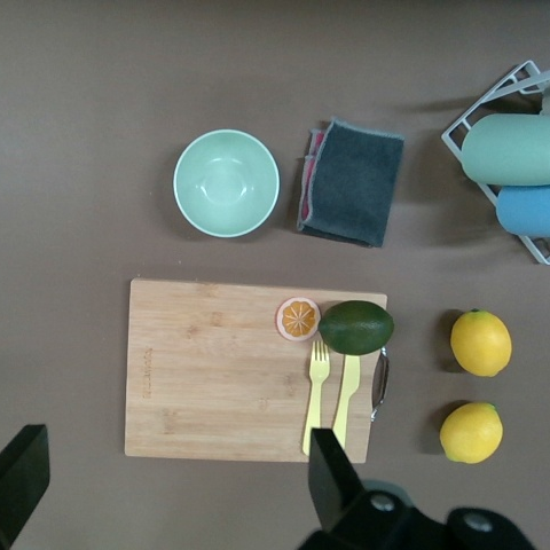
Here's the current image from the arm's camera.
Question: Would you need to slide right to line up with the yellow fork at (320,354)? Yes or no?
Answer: yes

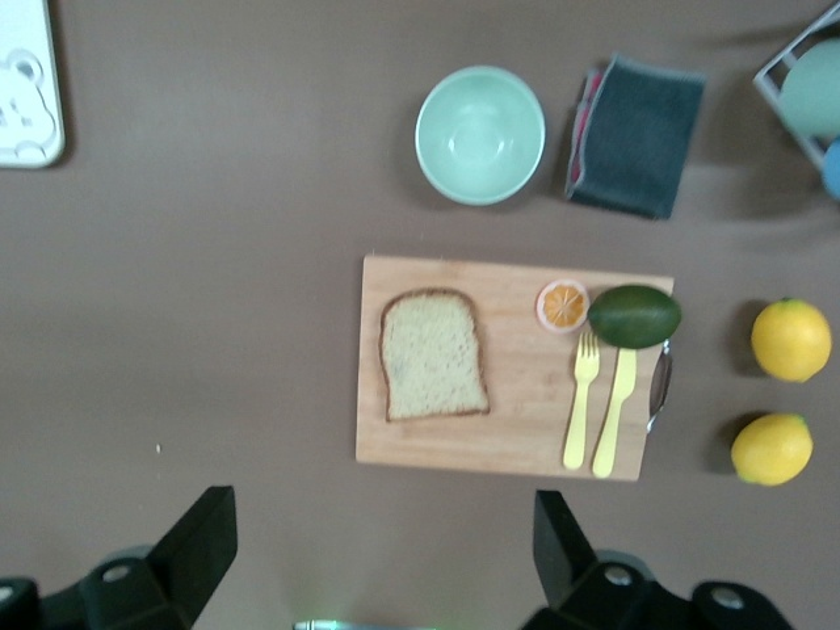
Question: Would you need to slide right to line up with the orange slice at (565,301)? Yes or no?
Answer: yes

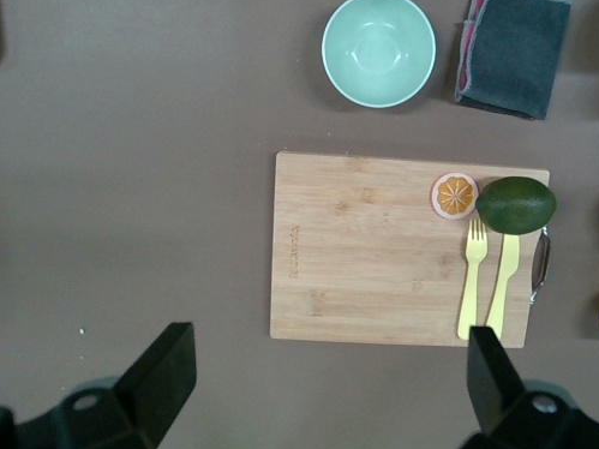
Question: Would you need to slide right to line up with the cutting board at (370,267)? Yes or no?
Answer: yes

